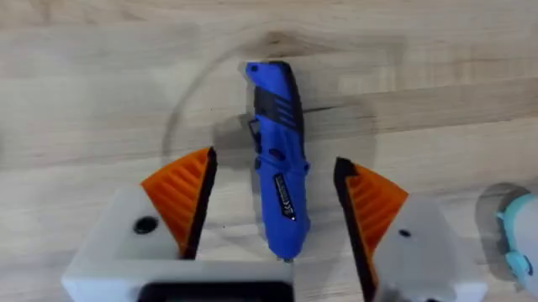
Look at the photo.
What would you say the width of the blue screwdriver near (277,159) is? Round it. Approx. 5 cm
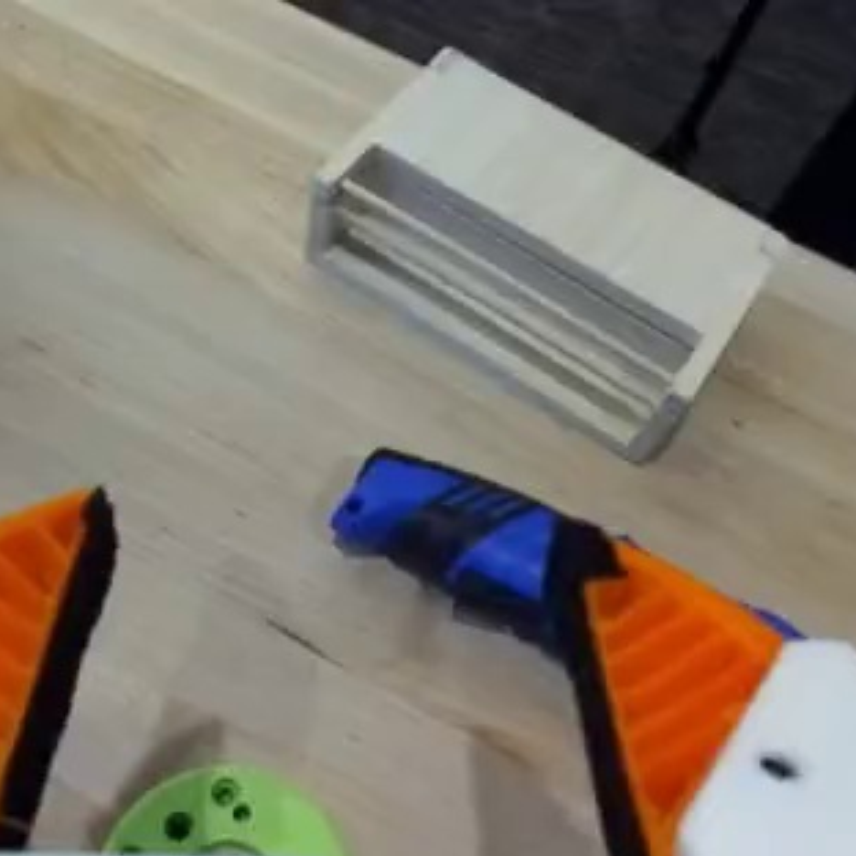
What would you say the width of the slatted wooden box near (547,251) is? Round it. Approx. 12 cm
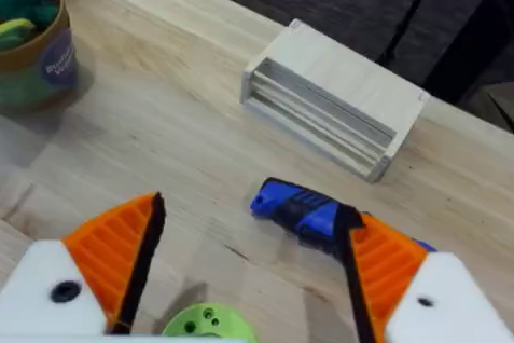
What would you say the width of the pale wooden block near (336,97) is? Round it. Approx. 12 cm
